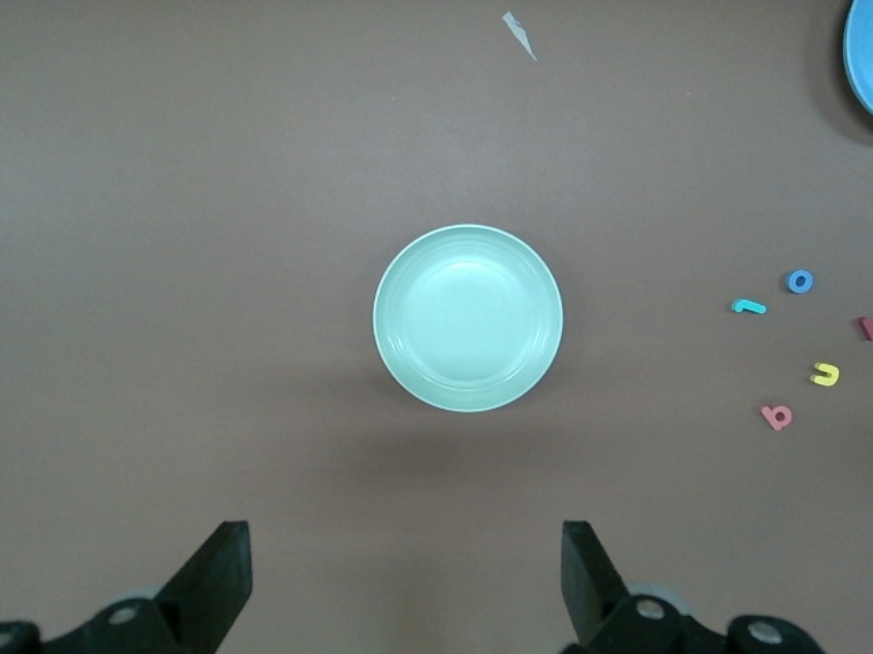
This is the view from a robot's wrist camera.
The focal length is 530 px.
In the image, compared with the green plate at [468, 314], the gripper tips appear lower.
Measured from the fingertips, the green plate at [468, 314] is 41.7 cm away.
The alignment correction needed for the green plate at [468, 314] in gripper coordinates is 3.9 cm to the right and 4.7 cm up.
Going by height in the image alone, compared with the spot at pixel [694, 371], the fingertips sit lower.
